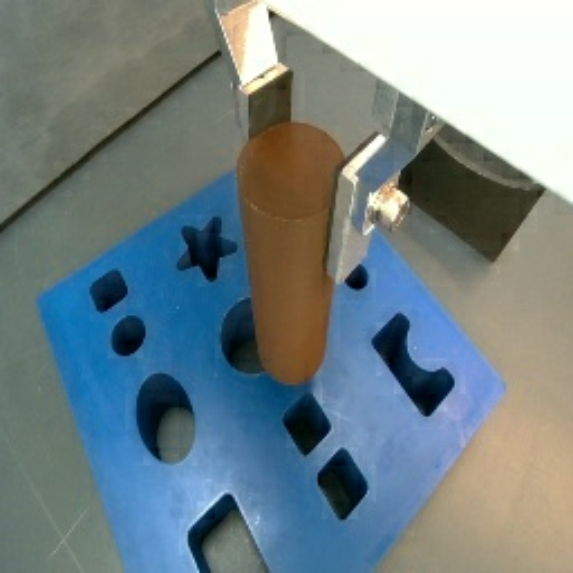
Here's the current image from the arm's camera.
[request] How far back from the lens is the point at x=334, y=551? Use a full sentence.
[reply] From the lens, the point at x=334, y=551 is about 0.185 metres away.
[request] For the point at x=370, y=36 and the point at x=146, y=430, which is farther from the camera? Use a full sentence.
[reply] Of the point at x=370, y=36 and the point at x=146, y=430, the more remote from the camera is the point at x=146, y=430.
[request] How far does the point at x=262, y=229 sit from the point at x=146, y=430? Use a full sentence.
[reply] The distance separating the point at x=146, y=430 and the point at x=262, y=229 is roughly 0.150 metres.
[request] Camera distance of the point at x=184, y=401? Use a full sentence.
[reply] The depth of the point at x=184, y=401 is 0.249 metres.
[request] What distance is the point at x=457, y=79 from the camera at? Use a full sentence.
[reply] Along the camera's viewing axis, the point at x=457, y=79 is 0.066 metres out.
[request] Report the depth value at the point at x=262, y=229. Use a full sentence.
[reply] Relative to the camera, the point at x=262, y=229 sits at a depth of 0.129 metres.
